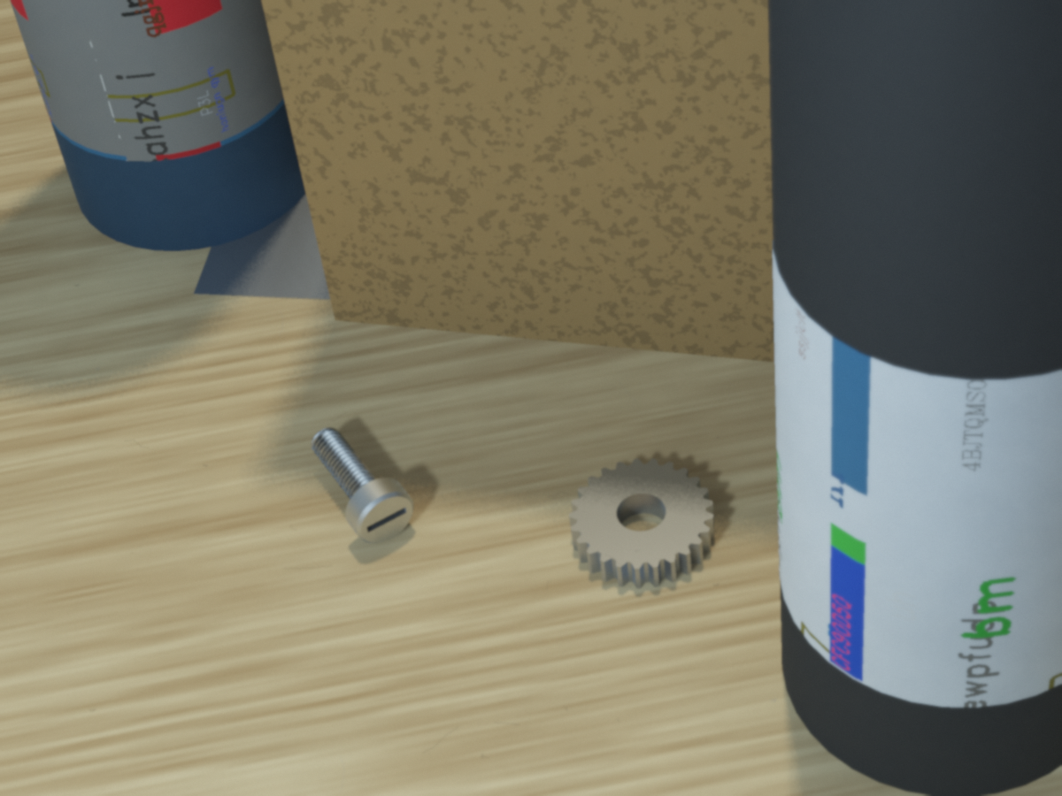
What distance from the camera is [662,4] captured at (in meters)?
0.568

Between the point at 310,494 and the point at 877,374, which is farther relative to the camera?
the point at 310,494

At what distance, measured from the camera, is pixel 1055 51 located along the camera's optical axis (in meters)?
0.375

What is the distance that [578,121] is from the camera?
0.604 metres

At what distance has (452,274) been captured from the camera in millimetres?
662

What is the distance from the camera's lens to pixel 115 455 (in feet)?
2.158

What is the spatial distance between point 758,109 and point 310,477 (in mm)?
176

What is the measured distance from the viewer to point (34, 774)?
1.896 ft

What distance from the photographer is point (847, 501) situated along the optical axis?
1.573ft

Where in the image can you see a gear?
(643, 547)

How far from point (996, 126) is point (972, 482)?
0.323 ft

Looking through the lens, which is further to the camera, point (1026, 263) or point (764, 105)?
point (764, 105)

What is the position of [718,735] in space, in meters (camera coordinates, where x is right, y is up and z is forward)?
(0.050, -0.090, 0.565)

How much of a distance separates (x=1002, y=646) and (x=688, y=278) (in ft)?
0.594

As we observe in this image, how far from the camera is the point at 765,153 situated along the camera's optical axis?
597 millimetres

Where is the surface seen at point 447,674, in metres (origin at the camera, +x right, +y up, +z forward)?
(-0.023, -0.077, 0.588)

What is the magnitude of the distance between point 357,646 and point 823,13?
27.0cm

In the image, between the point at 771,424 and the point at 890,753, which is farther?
the point at 771,424
